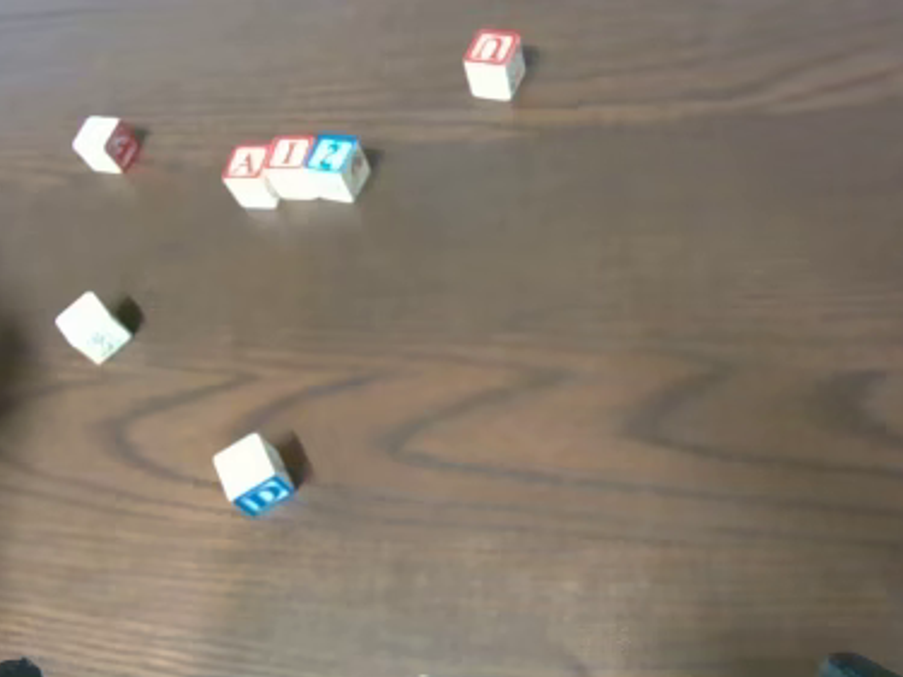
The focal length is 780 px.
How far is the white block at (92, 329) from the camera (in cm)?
50.3
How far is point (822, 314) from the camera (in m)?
0.41
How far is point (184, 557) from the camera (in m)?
0.46
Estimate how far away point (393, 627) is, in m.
0.41
